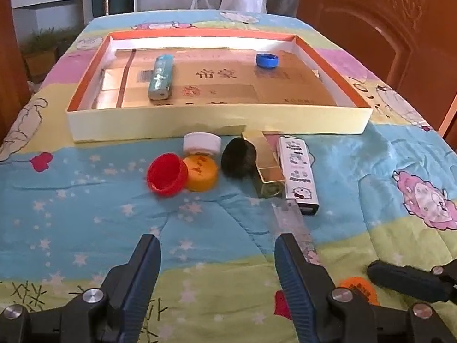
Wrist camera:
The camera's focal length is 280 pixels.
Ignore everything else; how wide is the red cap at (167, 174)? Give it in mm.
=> Looks like 31 mm.
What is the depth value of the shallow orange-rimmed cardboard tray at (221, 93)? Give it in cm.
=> The shallow orange-rimmed cardboard tray at (221, 93) sits about 30.9 cm away.
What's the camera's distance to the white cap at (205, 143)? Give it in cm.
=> It's 21.6 cm away.
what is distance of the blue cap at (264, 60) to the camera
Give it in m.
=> It's about 0.352 m away.
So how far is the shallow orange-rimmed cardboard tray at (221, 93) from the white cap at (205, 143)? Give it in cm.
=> About 11.4 cm apart.
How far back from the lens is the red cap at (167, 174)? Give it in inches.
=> Looks like 8.1 in.
